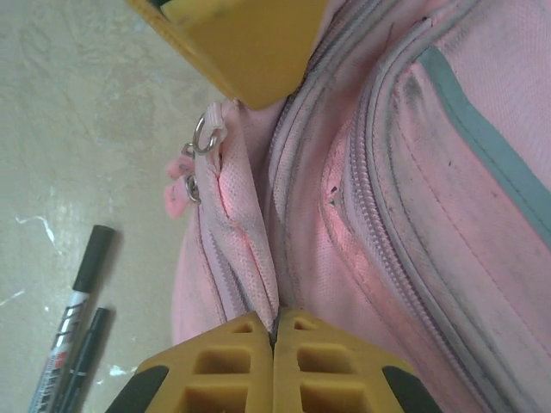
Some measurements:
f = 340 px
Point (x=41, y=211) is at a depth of 22.0 centimetres.
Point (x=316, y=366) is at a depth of 7.3 centimetres.
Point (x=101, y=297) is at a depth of 20.7 centimetres.
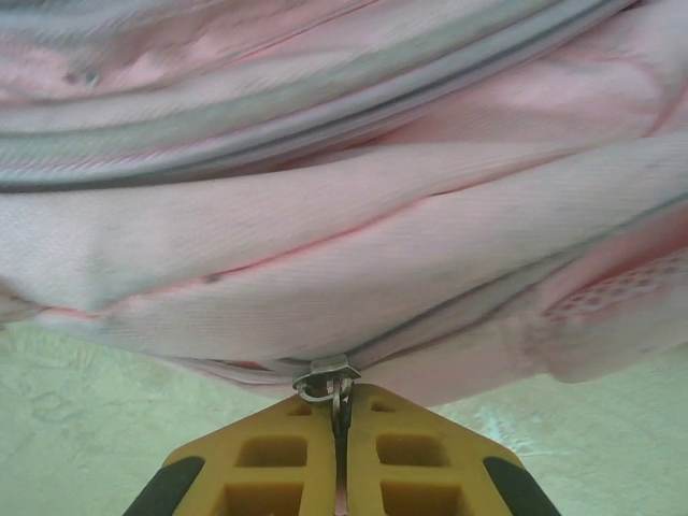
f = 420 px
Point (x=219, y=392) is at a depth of 24.2 centimetres.
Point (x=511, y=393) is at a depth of 18.8 centimetres.
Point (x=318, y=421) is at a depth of 7.5 centimetres.
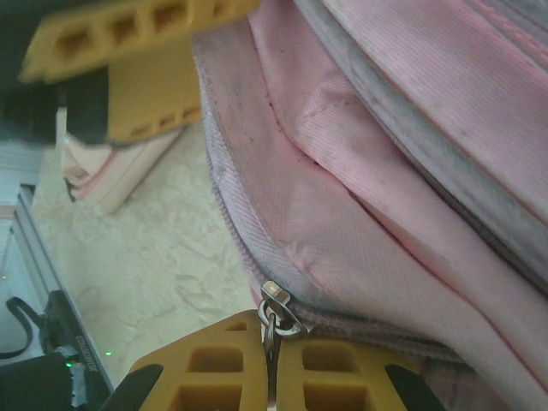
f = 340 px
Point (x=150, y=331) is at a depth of 25.6 centimetres.
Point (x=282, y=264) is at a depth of 7.0 centimetres.
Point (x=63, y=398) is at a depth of 28.6 centimetres.
